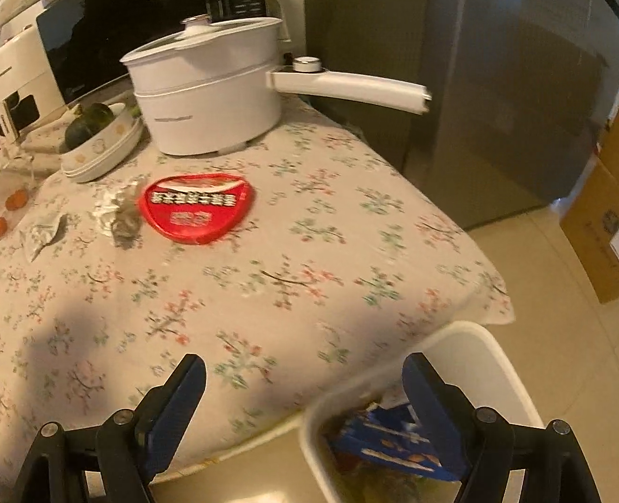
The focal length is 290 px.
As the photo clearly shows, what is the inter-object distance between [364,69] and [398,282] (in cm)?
49.4

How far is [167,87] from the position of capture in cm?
28.4

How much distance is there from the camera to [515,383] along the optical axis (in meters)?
0.22

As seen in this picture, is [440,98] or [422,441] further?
[440,98]

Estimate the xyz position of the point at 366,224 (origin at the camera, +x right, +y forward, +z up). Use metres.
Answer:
(0.057, 0.288, 0.027)

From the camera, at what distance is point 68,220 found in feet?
1.08

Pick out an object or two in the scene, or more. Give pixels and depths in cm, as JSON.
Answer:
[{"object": "white bin", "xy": [482, 349], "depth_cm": 26.0}]

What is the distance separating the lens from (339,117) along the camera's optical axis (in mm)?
695

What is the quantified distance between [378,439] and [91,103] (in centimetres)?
79.4

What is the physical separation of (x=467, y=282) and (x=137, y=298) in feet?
1.03

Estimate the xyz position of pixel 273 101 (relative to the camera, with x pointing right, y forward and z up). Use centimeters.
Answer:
(-5.1, 37.9, 21.8)

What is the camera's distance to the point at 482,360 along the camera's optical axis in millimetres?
263

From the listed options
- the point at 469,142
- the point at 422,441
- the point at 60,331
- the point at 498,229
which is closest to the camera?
the point at 60,331

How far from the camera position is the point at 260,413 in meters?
0.18

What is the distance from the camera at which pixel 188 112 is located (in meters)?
0.32

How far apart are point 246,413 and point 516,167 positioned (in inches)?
27.72

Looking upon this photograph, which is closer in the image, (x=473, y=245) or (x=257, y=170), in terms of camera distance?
(x=473, y=245)

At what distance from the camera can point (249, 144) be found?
40.0 cm
